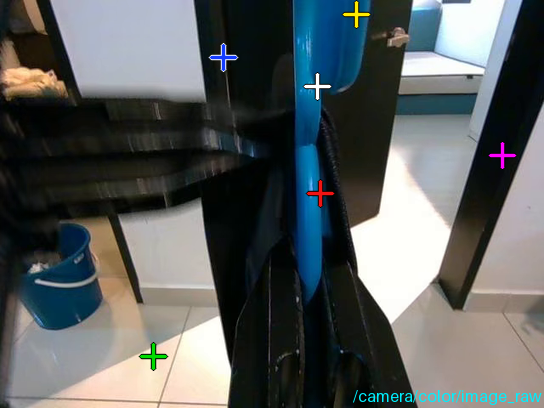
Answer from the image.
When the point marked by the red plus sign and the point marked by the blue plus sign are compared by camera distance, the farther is the point marked by the blue plus sign.
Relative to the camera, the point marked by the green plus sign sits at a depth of 104.0 centimeters.
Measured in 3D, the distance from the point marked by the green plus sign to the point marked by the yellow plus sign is 116.3 centimeters.
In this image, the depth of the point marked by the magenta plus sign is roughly 90.6 centimeters.
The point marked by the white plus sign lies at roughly 8.6 centimeters from the camera.
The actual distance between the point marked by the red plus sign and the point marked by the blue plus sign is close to 88.7 centimeters.
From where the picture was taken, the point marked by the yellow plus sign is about 7.1 centimeters away.
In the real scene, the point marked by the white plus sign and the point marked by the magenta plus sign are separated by 102.7 centimeters, point to point.
